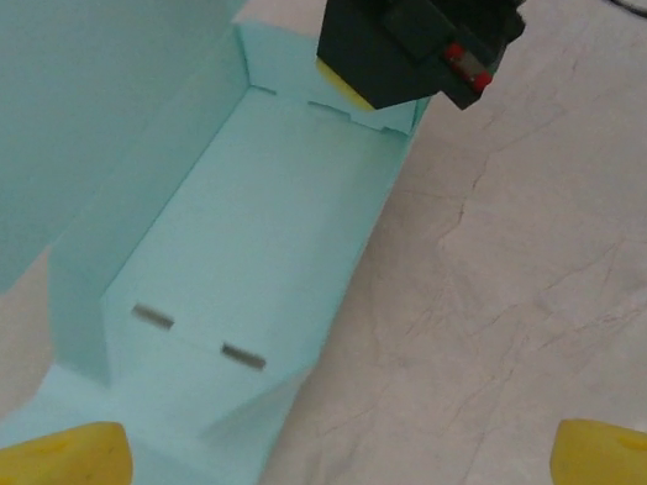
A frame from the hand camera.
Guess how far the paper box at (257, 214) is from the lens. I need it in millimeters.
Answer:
253 millimeters
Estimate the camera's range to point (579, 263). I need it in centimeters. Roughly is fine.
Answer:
25 centimeters
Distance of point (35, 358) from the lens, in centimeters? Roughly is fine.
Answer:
23 centimeters
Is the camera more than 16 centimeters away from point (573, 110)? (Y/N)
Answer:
Y
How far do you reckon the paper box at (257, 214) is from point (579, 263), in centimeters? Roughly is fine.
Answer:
17 centimeters
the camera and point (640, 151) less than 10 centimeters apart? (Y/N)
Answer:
N
